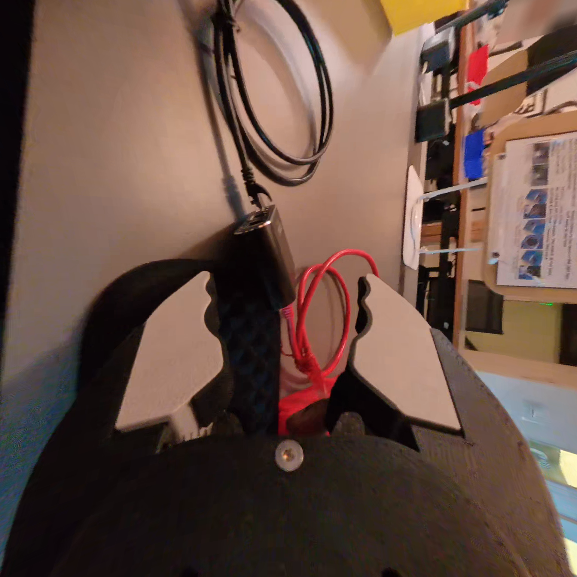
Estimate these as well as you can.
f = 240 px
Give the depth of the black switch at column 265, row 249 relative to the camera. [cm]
14.7
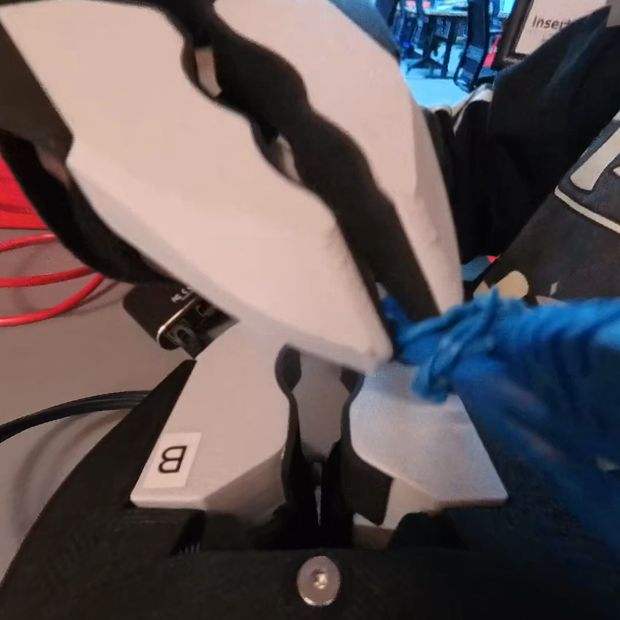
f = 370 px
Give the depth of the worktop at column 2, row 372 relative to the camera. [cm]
23.0
